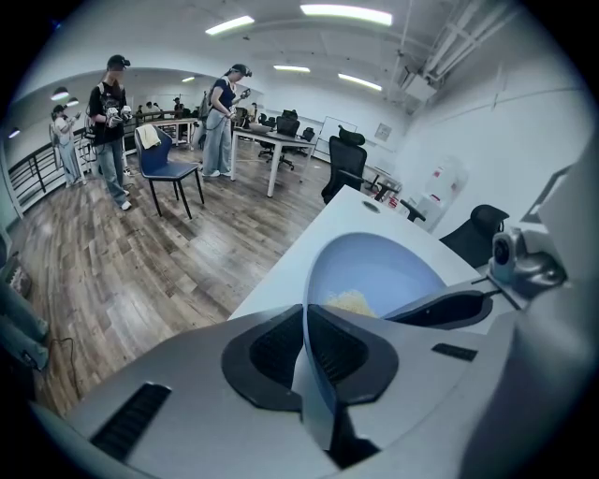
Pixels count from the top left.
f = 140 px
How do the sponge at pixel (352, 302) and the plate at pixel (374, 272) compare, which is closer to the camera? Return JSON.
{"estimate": "sponge"}
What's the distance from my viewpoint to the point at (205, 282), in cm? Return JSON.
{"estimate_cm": 81.0}
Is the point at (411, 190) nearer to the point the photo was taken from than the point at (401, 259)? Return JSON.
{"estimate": false}
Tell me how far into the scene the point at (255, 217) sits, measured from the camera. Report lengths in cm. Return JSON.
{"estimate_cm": 144.0}
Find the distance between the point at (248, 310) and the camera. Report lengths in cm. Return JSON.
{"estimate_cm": 11.3}
